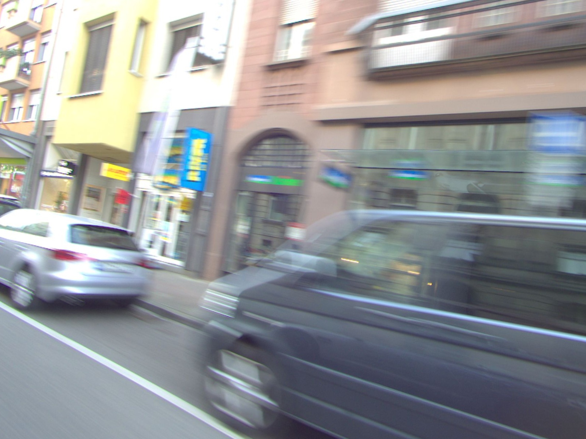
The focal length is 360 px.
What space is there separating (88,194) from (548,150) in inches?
623

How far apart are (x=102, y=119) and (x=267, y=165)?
628 cm

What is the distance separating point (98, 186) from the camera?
1532cm

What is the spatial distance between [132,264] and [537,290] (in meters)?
5.55

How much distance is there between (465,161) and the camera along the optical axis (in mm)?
6854

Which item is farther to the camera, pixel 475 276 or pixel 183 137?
pixel 183 137

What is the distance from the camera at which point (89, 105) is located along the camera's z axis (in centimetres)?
1271

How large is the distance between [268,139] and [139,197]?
218 inches

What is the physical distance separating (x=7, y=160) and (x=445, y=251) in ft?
73.7

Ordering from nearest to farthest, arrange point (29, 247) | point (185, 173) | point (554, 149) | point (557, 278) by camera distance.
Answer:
1. point (557, 278)
2. point (554, 149)
3. point (29, 247)
4. point (185, 173)

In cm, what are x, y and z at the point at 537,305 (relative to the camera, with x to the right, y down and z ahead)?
(138, 46, 197)

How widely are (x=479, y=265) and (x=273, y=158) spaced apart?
25.9 ft

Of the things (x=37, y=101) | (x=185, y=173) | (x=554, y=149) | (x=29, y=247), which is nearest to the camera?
(x=554, y=149)

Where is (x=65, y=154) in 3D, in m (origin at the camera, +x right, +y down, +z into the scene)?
(-10.57, -2.92, 17.34)

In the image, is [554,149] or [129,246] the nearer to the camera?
[554,149]

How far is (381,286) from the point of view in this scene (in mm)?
4161

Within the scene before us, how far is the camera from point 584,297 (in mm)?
1905

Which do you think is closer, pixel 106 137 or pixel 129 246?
pixel 129 246

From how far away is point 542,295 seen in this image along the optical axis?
6.52 feet

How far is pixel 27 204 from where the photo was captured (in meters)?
16.5

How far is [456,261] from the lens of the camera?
2.31 m

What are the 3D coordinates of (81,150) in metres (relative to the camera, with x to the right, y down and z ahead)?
(-7.97, -2.51, 14.04)

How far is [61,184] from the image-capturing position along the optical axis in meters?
17.3
